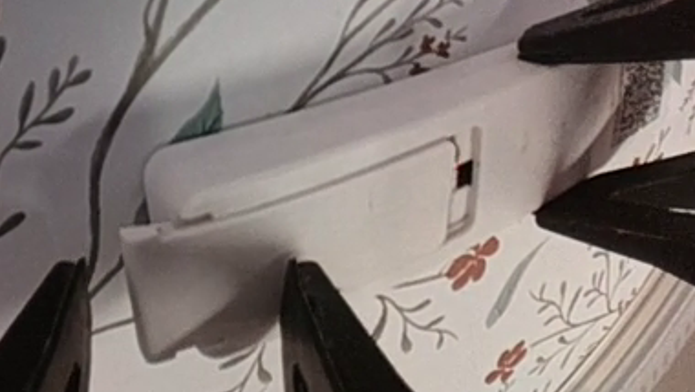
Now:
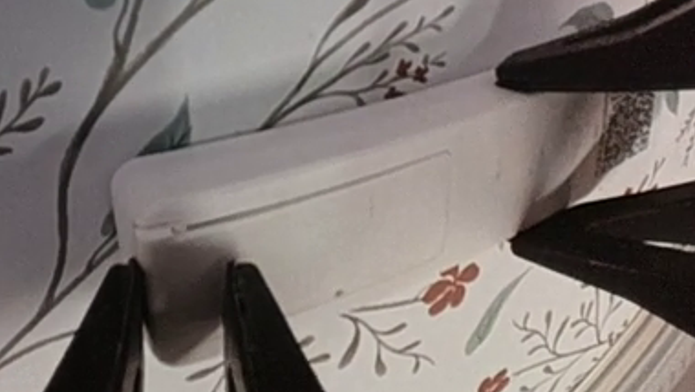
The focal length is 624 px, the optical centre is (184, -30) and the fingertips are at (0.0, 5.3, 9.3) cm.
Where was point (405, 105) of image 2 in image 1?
[433, 81]
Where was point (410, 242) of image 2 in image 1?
[441, 219]
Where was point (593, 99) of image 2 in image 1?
[610, 70]
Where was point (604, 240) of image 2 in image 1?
[628, 209]
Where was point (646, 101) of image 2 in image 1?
[657, 71]
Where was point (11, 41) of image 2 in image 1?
[38, 29]
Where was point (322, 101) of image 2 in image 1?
[351, 79]
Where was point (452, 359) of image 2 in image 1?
[474, 333]
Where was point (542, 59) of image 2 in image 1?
[565, 31]
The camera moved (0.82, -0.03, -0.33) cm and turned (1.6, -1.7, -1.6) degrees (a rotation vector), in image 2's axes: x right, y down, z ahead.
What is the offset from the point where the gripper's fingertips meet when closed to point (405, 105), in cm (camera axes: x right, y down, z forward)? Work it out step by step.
Match in image 1: (433, 81)
Lens distortion: too large to triangulate
Depth ≈ 12.0 cm
Right of the camera ≈ 4.5 cm
Down from the camera ≈ 2.8 cm
From the fingertips = (right, down, depth) - fingertips = (4.5, 2.8, 12.0) - (0.0, 5.3, 9.3) = (4.5, -2.5, 2.7) cm
If I closed now, would that point be between the fingertips? no
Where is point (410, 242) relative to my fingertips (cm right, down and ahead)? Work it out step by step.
Match in image 1: (441, 219)
Lens distortion: too large to triangulate
Depth ≈ 10.6 cm
Right of the camera ≈ 4.3 cm
Down from the camera ≈ 5.2 cm
From the fingertips = (right, down, depth) - fingertips = (4.3, 5.2, 10.6) - (0.0, 5.3, 9.3) = (4.3, -0.1, 1.3) cm
If I closed now, would that point be between the fingertips? maybe
